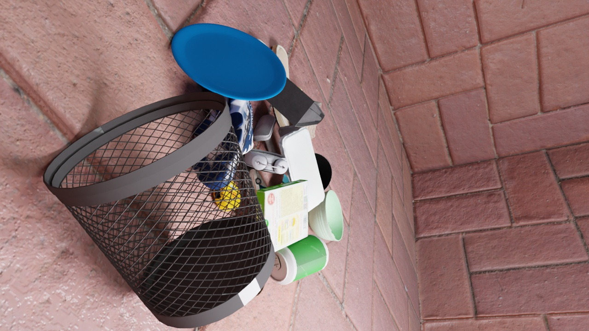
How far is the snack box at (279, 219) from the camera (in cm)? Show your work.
Edges: (281, 183), (281, 249)
Actual size across the view ≈ 13.9 cm
Size in the image = 249 - 183 = 66 px
Focal length ≈ 420 px
Depth = focal length · actual size / size in the image = 420 · 13.9 / 66 = 88.5 cm
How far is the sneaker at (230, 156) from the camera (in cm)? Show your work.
Edges: (227, 99), (227, 184)
Actual size across the view ≈ 16.8 cm
Size in the image = 184 - 99 = 85 px
Depth = focal length · actual size / size in the image = 420 · 16.8 / 85 = 83.0 cm
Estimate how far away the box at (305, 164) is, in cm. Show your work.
Edges: (292, 132), (313, 209)
Actual size across the view ≈ 20.1 cm
Size in the image = √((313 - 292)² + (209 - 132)²) = 80 px
Depth = focal length · actual size / size in the image = 420 · 20.1 / 80 = 105.5 cm
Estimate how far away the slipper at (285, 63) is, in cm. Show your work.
Edges: (279, 45), (282, 126)
Actual size across the view ≈ 23.3 cm
Size in the image = √((282 - 279)² + (126 - 45)²) = 81 px
Depth = focal length · actual size / size in the image = 420 · 23.3 / 81 = 120.8 cm
